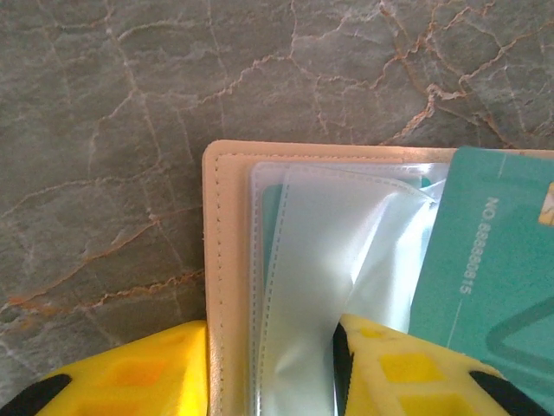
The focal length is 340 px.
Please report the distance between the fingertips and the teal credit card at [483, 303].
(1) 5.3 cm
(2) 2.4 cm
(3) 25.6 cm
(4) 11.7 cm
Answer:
(1) 5.3 cm
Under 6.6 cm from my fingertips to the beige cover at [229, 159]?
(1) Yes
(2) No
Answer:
(1) Yes
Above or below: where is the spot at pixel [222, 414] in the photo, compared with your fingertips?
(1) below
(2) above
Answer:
(1) below
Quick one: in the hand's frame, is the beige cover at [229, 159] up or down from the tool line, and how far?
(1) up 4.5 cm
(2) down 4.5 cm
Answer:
(1) up 4.5 cm
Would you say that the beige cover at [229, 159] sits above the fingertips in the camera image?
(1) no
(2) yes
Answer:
(2) yes
